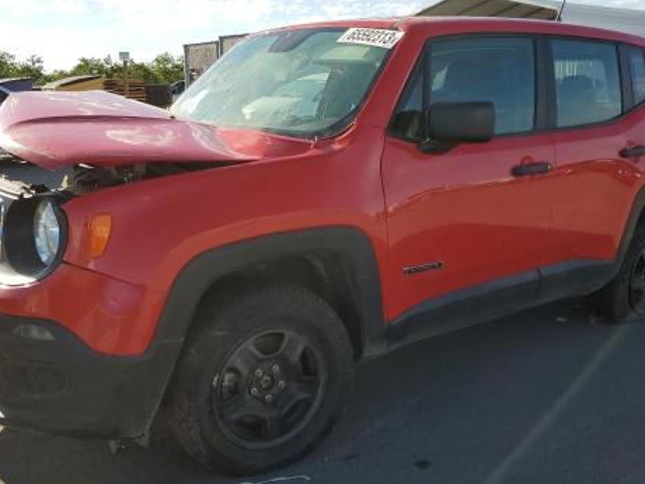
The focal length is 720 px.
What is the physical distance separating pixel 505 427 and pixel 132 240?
6.50 ft

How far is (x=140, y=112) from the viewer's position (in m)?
3.19

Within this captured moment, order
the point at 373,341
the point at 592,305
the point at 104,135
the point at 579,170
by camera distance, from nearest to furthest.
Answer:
the point at 104,135, the point at 373,341, the point at 579,170, the point at 592,305

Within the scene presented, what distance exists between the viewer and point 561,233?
154 inches

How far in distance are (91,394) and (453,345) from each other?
8.27ft

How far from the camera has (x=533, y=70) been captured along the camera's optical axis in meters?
3.81

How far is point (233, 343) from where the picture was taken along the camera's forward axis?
272cm

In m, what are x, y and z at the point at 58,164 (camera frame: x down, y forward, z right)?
(-0.25, 2.36, -0.87)

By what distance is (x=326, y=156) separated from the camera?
2902mm

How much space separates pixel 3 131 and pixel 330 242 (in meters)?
1.35

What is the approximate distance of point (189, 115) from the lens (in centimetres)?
382

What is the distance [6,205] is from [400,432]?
1.95m

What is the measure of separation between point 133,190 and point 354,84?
1.21 meters

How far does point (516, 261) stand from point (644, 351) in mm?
1256

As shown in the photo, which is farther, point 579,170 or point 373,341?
point 579,170

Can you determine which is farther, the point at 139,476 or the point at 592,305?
the point at 592,305

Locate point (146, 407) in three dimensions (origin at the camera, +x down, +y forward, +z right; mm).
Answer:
(589, 2565, -627)

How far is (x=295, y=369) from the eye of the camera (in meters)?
3.02

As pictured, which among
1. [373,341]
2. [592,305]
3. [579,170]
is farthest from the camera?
[592,305]

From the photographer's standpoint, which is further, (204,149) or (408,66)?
(408,66)

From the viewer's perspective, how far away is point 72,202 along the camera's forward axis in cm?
242

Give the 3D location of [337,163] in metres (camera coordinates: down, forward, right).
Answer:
(-0.32, 2.91, 0.06)

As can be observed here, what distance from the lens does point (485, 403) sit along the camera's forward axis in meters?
3.65
